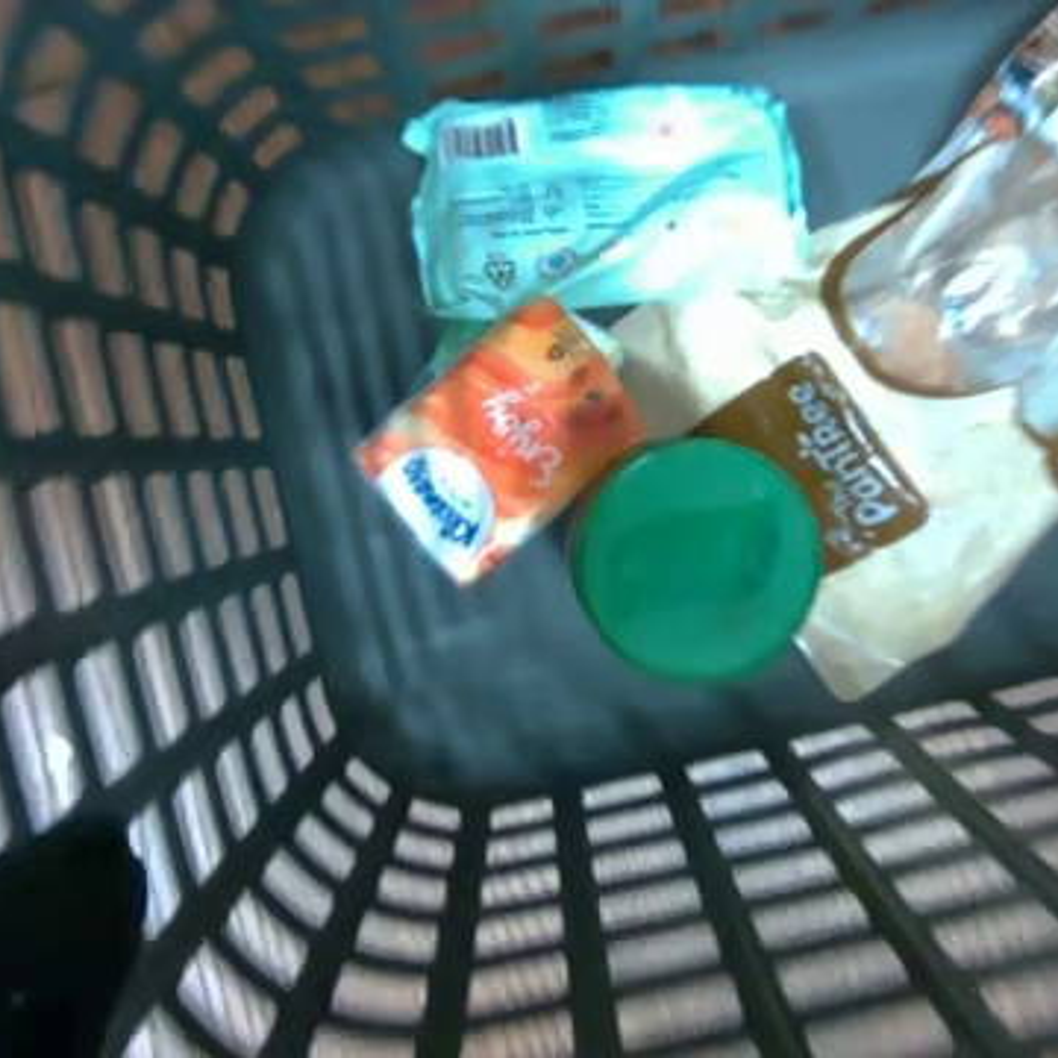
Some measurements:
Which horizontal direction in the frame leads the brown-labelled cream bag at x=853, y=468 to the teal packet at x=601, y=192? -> left
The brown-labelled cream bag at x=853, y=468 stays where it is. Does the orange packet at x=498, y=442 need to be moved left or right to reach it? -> right
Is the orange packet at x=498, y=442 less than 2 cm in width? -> no
